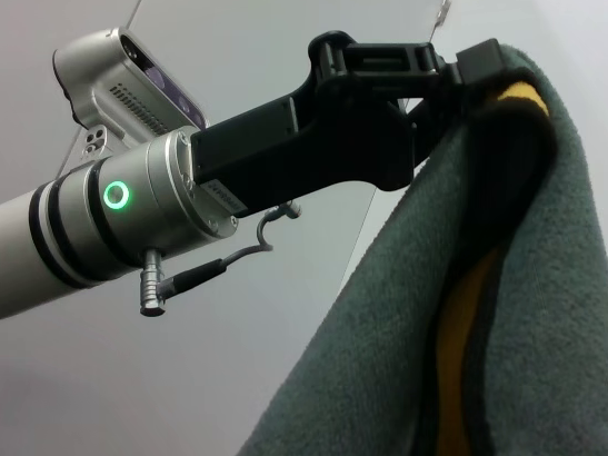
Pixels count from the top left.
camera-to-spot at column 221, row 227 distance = 29 centimetres
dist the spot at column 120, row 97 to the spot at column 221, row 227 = 8 centimetres
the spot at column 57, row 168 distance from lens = 70 centimetres
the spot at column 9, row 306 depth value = 31 centimetres
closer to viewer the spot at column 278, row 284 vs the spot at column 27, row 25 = The spot at column 27, row 25
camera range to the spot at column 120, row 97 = 32 centimetres
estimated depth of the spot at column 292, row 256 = 86 centimetres
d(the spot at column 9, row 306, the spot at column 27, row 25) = 47 centimetres
